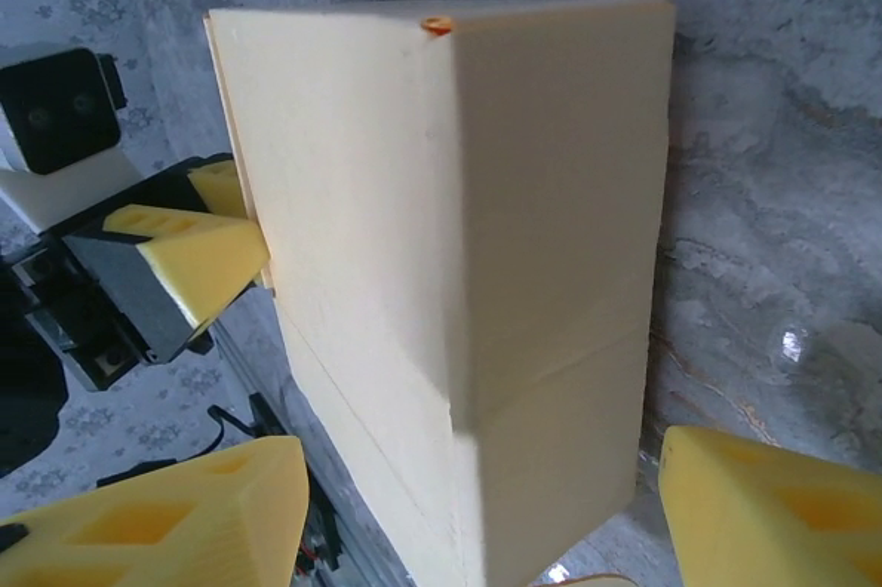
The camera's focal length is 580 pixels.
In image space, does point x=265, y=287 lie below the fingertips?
No.
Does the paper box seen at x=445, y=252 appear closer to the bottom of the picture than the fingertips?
No.
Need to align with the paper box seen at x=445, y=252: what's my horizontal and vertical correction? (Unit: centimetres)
1 centimetre to the left and 4 centimetres up, roughly.
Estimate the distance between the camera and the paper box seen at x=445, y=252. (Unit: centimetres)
8 centimetres, roughly.
